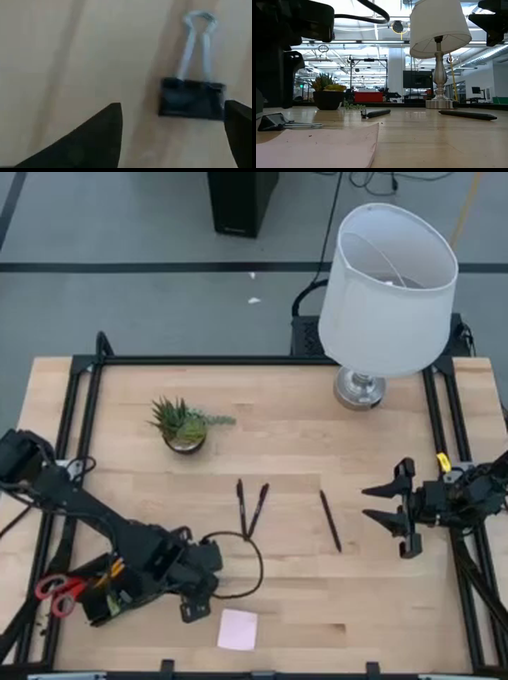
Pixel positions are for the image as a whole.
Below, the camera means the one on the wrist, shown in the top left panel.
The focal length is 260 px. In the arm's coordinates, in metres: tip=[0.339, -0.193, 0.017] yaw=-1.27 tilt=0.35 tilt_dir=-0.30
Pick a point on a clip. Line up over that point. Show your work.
Clip: at (191, 96)
Spot straight below the gripper: (161, 102)
Error right in the picture ≈ 0.014 m
Error up in the picture ≈ 0.003 m
Picture right, in the arm's axes = (cos(yaw), sin(yaw)) = (cos(-1.27), sin(-1.27)) = (0.296, -0.955)
Picture up, in the arm's axes = (-sin(yaw), cos(yaw)) = (0.955, 0.296)
Move = error right × picture right + error up × picture up = 0.014 × (0.296, -0.955) + 0.003 × (0.955, 0.296) = (0.007, -0.012) m
Goal = tip + move = (0.339, -0.193) + (0.007, -0.012) = (0.346, -0.205) m
Length of the move = √(0.007² + (-0.012)²) = 0.014 m
Already lined up (within 0.02 m)? 0.014 < 0.02, so yes
